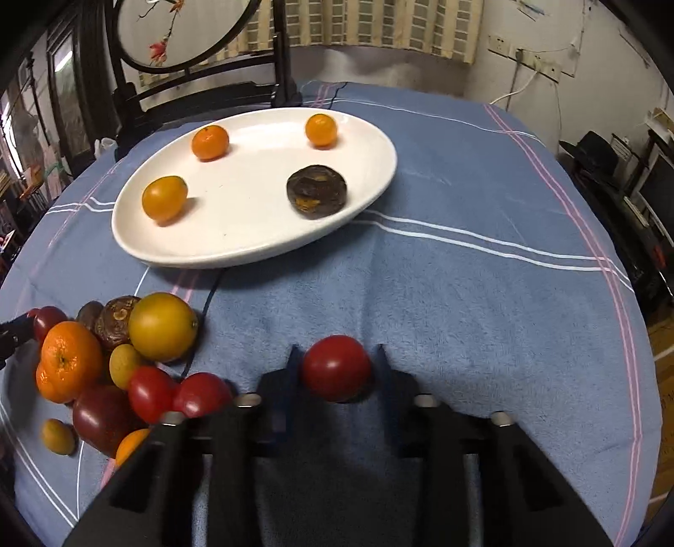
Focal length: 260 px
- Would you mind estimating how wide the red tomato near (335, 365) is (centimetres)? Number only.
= 2.8
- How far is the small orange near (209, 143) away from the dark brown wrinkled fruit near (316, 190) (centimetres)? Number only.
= 16.3
